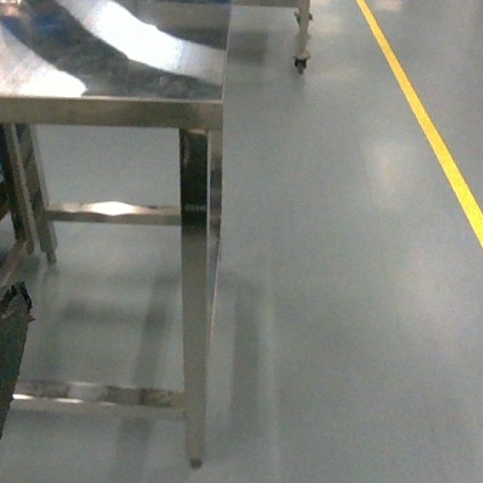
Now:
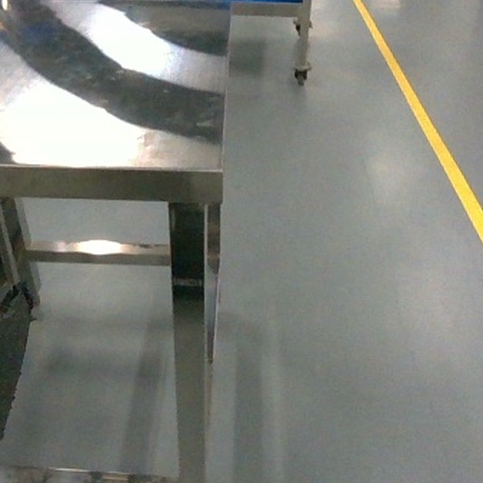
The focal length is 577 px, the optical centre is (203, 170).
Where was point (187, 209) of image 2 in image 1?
[194, 135]
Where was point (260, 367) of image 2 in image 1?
[257, 317]
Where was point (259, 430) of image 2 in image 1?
[255, 368]
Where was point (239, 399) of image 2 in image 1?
[237, 343]
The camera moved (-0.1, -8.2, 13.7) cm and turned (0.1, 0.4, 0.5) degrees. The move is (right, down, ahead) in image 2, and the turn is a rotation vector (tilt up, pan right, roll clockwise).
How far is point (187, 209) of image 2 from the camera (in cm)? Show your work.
Match in image 1: (194, 135)
Lens distortion: small
With the camera's turn undone = (194, 135) rotated by (-0.1, -0.4, -0.5) degrees = (190, 136)
Disparity in y = 136 - 209 = -73 px
Pixels from centre = 136 - 170 = -34 px
Depth = (focal length * move down - pixels from centre * move ahead) / disparity = (577 * (-8.2) - (-34) * 13.7) / (-73) = (-4731.4 - (-465.8)) / (-73) = -4265.6 / (-73) = 58.4 cm
